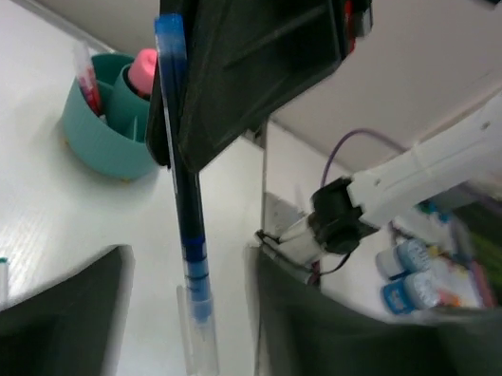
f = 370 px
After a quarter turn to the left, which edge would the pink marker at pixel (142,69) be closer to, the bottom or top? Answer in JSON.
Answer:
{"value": "bottom"}
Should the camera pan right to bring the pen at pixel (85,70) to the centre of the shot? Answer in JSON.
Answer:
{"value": "no"}
